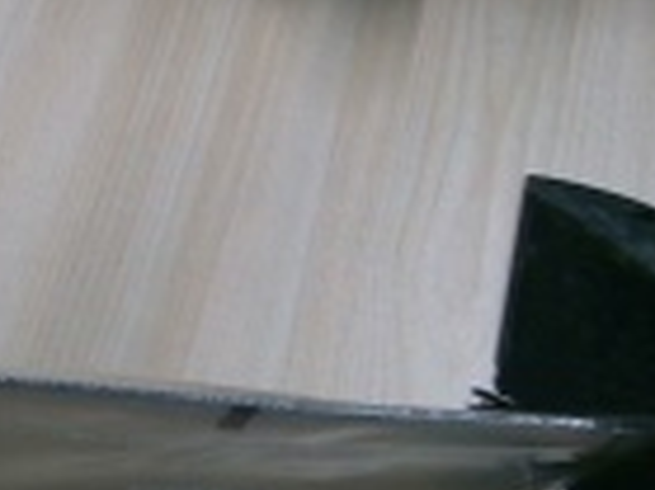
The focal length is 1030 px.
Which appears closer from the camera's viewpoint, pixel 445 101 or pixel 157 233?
pixel 157 233

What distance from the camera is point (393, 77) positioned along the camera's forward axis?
0.889ft

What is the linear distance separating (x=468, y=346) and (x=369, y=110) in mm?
63

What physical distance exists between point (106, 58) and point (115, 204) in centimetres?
4.1

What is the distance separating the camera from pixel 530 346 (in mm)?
108

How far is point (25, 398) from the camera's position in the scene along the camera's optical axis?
0.06 meters

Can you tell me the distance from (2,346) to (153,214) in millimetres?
47

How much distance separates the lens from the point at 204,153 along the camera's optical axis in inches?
9.76

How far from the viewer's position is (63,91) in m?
0.24

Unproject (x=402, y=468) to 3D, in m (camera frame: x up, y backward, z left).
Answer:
(-0.014, -0.070, -0.004)

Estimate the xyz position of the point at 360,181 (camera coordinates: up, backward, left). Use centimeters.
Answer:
(1.6, -25.6, -0.7)

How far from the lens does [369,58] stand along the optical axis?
27.2 centimetres

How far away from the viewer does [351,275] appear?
0.24 metres

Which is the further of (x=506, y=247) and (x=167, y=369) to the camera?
(x=506, y=247)

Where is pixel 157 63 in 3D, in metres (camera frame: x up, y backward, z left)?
(0.046, -0.255, 0.042)

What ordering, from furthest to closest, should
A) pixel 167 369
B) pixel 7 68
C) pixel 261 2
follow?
pixel 261 2 → pixel 7 68 → pixel 167 369

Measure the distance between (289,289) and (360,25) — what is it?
0.08 meters

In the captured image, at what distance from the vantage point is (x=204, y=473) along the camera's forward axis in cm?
6.9

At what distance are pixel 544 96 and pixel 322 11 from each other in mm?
60

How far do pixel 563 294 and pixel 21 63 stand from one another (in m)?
0.18

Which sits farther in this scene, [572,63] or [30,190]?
[572,63]

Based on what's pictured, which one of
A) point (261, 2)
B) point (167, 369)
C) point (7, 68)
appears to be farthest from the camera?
point (261, 2)

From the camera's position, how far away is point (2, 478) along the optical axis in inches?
2.72
